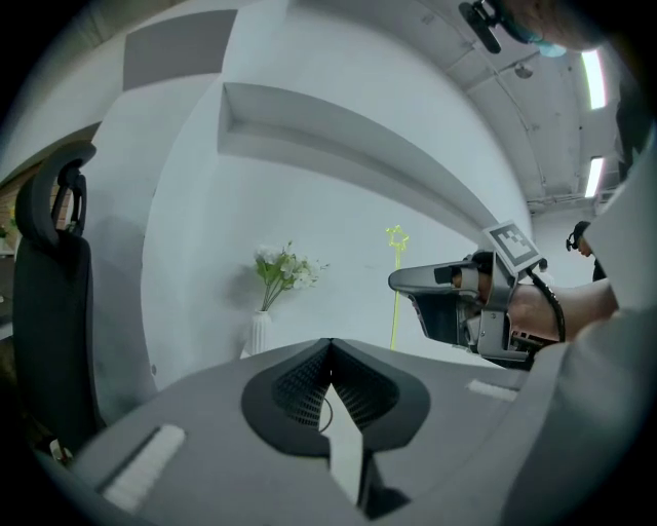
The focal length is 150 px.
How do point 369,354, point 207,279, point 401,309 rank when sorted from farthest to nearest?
point 401,309 → point 207,279 → point 369,354

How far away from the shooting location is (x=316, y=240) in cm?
47.6

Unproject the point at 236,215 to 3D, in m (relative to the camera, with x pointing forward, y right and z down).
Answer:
(0.399, -0.265, -0.135)

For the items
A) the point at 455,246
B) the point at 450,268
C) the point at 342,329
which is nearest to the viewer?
the point at 450,268

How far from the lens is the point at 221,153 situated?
1.214 feet

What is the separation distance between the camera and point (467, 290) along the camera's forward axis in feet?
0.445

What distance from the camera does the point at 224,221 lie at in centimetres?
38.8

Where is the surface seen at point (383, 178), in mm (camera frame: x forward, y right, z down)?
(552, 217, -332)

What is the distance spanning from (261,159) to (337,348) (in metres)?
0.539

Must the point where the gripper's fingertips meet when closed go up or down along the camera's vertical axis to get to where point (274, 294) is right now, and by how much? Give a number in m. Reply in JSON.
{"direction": "down", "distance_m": 0.029}

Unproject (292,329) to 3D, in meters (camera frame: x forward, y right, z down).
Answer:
(0.457, -0.115, 0.212)

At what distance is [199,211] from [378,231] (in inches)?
22.96

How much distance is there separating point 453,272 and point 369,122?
0.486m

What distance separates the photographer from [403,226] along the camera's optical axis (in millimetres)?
588

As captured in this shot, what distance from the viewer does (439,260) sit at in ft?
2.207

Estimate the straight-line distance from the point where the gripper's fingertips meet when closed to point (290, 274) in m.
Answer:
0.244

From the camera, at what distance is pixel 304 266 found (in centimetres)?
37.1

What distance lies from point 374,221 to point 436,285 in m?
0.426

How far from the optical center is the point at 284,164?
0.436 metres

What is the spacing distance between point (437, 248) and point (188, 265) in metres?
0.985

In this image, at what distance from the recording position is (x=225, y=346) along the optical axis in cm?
38.9

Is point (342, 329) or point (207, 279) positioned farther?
point (342, 329)

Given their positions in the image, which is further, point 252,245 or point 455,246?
point 455,246

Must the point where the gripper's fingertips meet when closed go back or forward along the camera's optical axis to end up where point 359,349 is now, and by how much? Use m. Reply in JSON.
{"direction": "back", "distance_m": 0.024}

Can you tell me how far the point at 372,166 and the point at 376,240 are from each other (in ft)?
0.959

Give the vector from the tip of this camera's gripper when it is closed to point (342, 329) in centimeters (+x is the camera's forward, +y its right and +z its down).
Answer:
(40.2, 4.0, 18.1)

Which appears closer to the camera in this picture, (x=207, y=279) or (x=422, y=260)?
(x=207, y=279)
